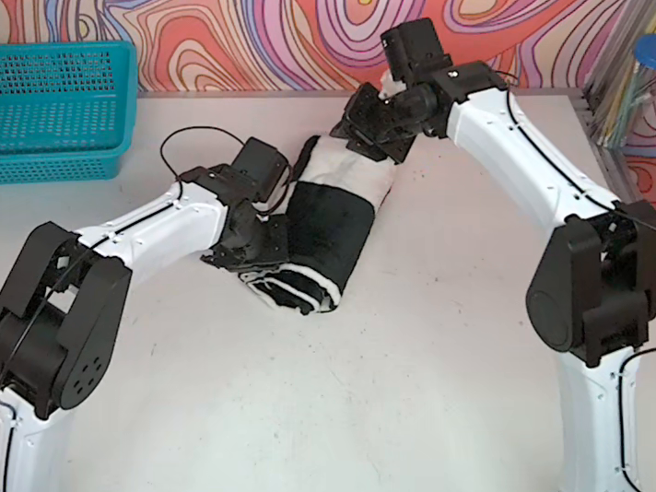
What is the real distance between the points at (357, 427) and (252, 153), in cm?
37.8
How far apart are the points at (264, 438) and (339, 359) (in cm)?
14.1
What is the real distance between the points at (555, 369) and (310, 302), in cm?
34.7
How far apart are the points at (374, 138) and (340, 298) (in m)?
0.22
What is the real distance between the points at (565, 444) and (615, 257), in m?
0.20
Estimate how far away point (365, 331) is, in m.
0.94
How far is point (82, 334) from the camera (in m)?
0.52
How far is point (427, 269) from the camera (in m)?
1.00
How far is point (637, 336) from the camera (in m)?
0.59
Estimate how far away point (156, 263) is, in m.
0.61
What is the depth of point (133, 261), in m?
0.56
